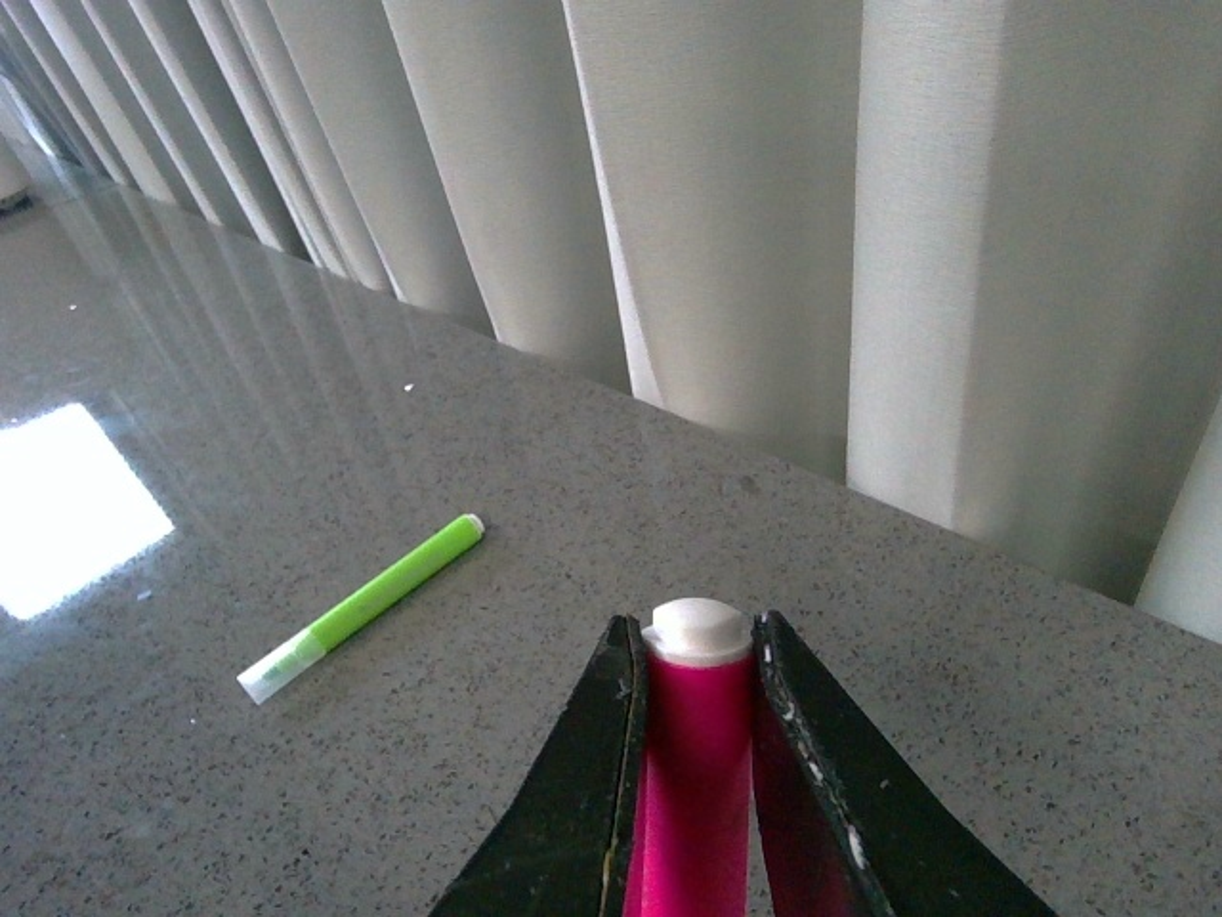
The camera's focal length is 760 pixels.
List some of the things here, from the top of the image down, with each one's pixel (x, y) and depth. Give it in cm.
white curtain: [955, 264]; 26.3 cm
green marker: [457, 537]; 39.8 cm

